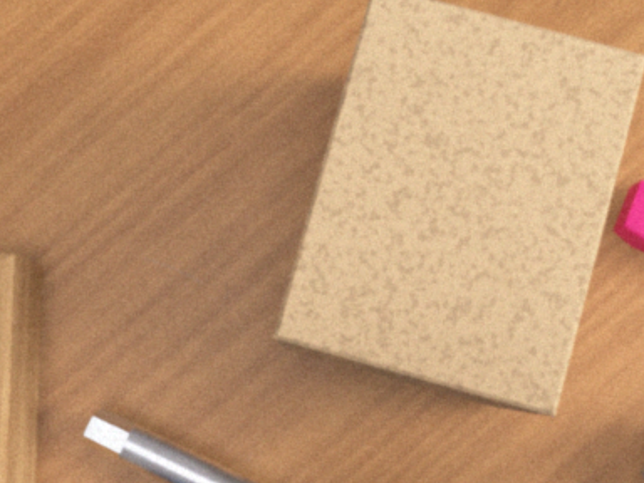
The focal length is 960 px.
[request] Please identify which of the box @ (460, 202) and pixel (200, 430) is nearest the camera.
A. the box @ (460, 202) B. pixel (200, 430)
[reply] A.
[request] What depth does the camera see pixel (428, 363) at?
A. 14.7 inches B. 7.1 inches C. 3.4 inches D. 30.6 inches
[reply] B.
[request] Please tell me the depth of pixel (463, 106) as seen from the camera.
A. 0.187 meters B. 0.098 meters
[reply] A.
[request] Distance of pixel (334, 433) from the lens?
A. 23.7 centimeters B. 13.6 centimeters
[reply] A.
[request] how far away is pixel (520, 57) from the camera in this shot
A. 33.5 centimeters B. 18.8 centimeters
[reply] B.
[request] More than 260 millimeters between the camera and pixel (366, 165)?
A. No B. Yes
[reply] A.
